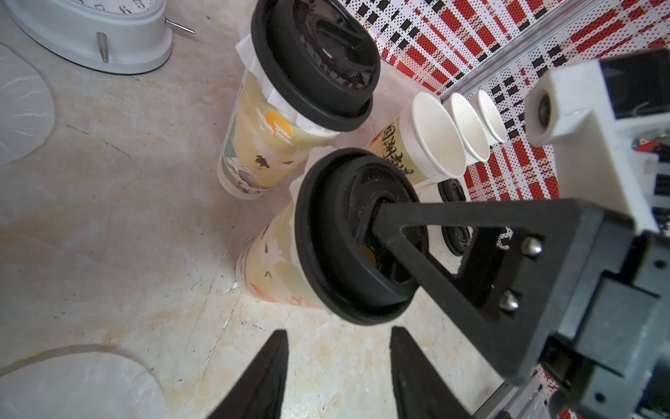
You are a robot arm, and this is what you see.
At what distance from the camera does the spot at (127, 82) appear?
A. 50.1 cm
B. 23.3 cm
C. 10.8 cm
B
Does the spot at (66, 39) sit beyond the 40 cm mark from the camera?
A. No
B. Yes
A
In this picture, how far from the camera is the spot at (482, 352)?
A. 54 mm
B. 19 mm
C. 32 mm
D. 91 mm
D
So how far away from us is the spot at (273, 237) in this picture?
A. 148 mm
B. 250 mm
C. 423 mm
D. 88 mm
A
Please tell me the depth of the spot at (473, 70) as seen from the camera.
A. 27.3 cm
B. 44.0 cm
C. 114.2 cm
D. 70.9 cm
D
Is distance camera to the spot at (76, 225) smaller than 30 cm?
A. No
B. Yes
B
